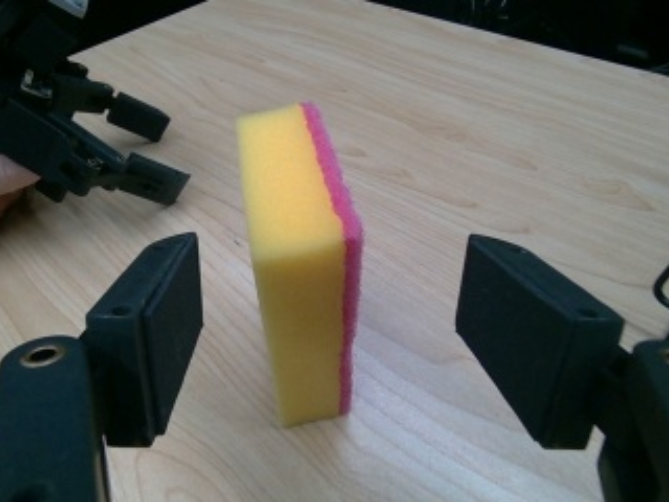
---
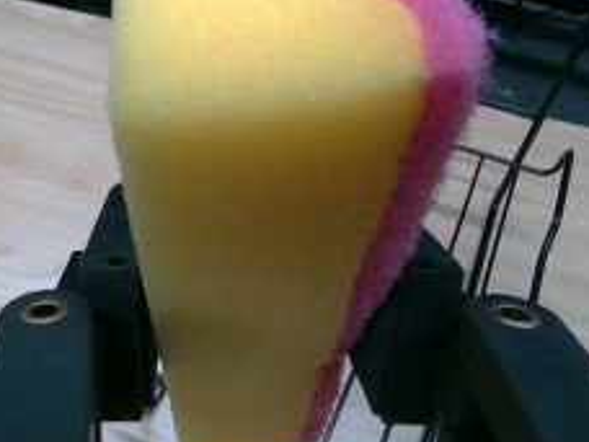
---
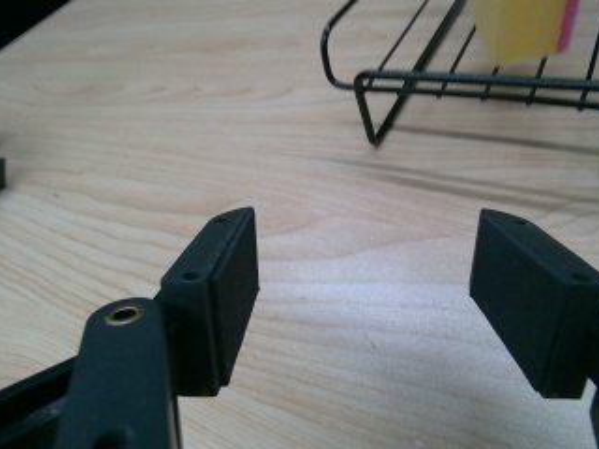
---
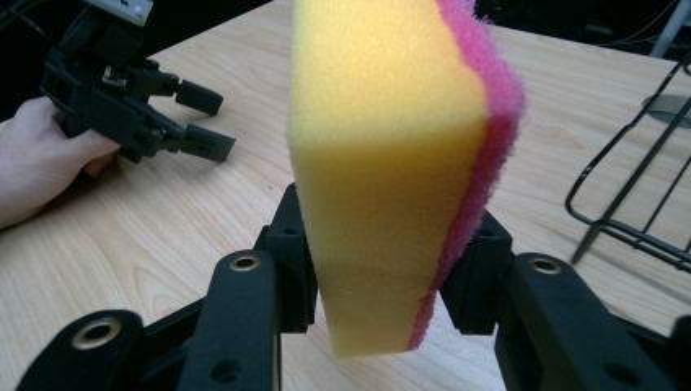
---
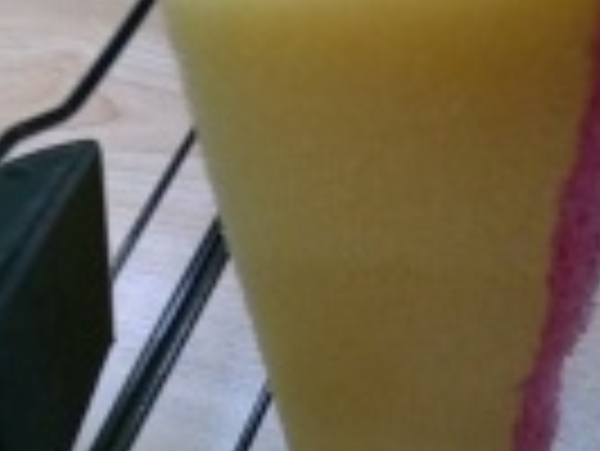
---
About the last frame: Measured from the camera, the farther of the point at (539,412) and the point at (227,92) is the point at (539,412).
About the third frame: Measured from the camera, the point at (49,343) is twenty centimetres away.
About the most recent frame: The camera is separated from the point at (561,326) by eight centimetres.
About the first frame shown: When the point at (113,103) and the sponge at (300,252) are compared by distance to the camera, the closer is the sponge at (300,252).
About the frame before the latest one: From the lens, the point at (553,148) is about twenty-seven centimetres away.
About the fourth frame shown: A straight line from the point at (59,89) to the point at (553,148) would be thirty-six centimetres long.
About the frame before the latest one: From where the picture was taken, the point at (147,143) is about twenty-five centimetres away.
